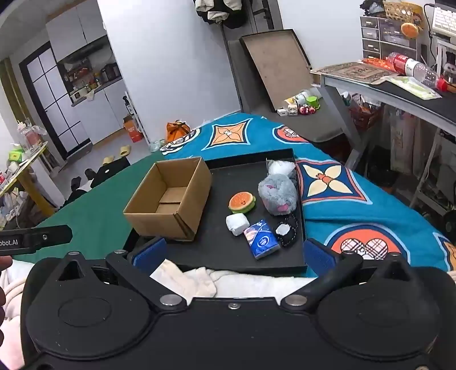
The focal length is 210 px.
The span of the grey plush toy from edge to edge is 7.4cm.
For the cardboard box at (167, 204) versus the shallow black tray, closer to the camera is the shallow black tray.
